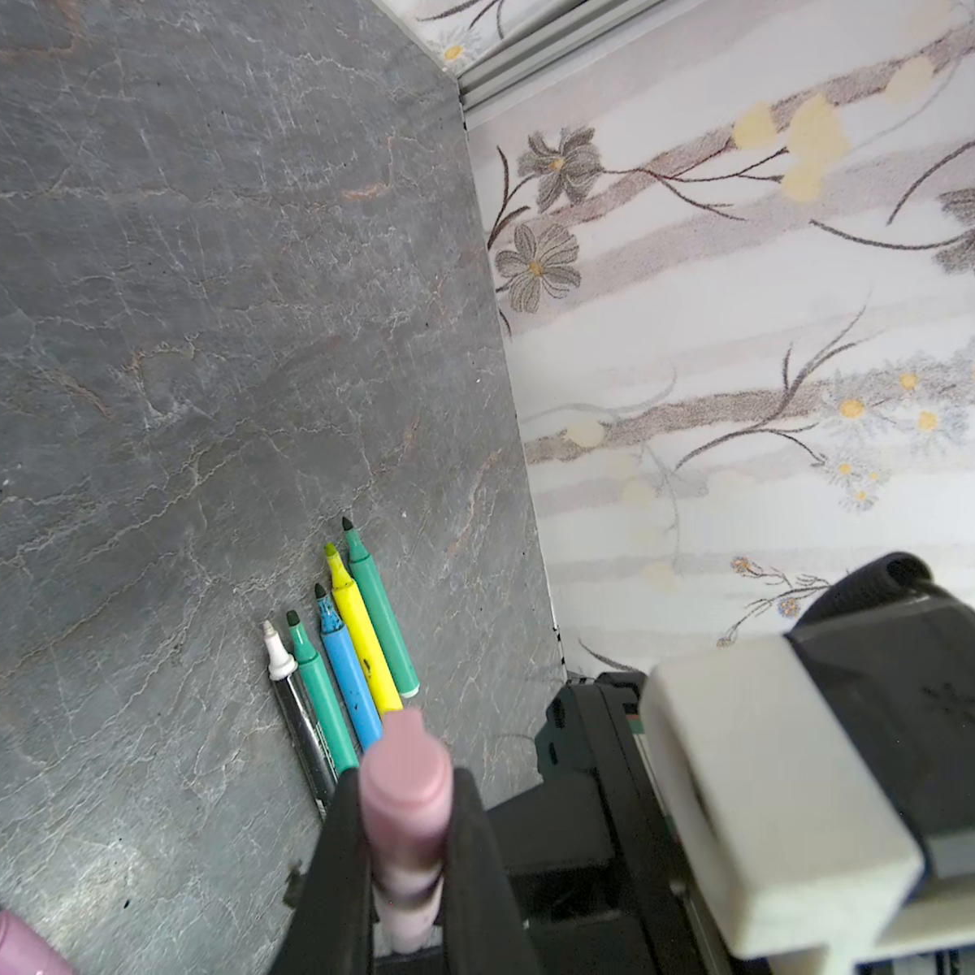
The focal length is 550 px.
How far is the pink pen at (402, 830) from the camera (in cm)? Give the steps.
True size ≈ 1.1 cm
Opposite edges: (365, 830), (447, 830)
Size in pixels = 447 - 365 = 82 px
Depth = focal length * true size / size in pixels = 550 * 1.1 / 82 = 7.4 cm
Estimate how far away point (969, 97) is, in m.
0.475
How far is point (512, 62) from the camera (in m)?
0.631
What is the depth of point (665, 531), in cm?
67.0
